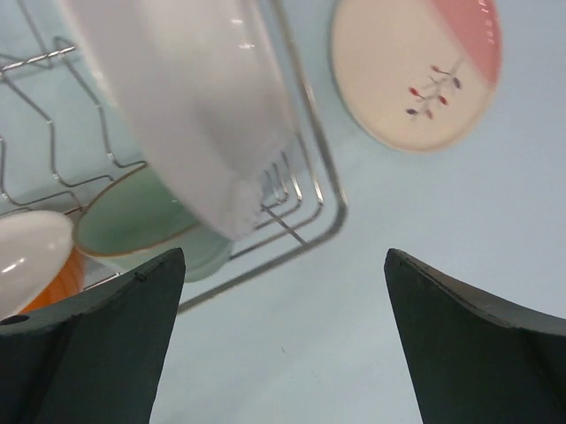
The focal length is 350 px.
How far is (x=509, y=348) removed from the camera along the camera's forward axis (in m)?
0.065

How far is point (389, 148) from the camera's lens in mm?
371

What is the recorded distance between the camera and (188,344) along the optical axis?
1.104ft

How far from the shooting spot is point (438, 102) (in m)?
0.374

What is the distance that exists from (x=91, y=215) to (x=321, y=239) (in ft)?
0.703

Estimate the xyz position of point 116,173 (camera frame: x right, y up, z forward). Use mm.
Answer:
(-147, 35, 295)

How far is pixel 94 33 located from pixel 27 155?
22.1cm

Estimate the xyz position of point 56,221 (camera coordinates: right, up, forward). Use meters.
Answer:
(-0.171, -0.005, 0.253)

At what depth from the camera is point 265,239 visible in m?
0.344

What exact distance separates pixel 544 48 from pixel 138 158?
0.477 metres

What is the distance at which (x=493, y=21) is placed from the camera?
37.7 cm

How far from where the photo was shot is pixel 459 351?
0.278 ft

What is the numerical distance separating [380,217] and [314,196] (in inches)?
3.23

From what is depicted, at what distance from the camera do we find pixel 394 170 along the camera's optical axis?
1.234 feet

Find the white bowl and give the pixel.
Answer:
(187, 106)

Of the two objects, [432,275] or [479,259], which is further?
[479,259]

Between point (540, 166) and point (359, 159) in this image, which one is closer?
point (359, 159)
